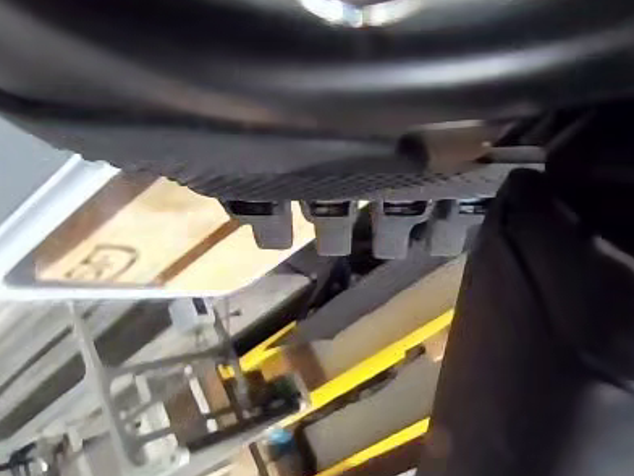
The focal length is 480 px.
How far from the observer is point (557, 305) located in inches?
1.75

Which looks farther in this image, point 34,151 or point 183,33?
point 34,151

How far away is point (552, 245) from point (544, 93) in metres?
0.015

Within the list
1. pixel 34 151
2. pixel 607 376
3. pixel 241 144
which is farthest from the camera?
pixel 34 151

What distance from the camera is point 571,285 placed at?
0.044 m

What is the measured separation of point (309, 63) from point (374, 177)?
0.026 m

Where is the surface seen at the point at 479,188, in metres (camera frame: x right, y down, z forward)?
(0.029, -0.009, 0.084)

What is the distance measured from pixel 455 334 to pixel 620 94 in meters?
0.035

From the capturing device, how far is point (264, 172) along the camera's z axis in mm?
71

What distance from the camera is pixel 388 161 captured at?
0.209ft

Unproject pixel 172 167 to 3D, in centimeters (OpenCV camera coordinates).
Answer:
(-2.1, -1.0, 7.4)

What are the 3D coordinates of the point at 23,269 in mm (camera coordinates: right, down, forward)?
(-292, 34, 519)

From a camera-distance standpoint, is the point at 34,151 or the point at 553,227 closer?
the point at 553,227

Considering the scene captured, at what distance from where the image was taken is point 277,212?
0.413 feet

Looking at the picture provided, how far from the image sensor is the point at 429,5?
46mm

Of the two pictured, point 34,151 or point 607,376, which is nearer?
point 607,376

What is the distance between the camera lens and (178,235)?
0.577 m

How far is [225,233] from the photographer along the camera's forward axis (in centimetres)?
61.5

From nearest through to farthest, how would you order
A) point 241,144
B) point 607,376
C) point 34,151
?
1. point 607,376
2. point 241,144
3. point 34,151

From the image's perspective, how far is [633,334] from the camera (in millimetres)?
40

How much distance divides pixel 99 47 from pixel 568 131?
0.159 ft
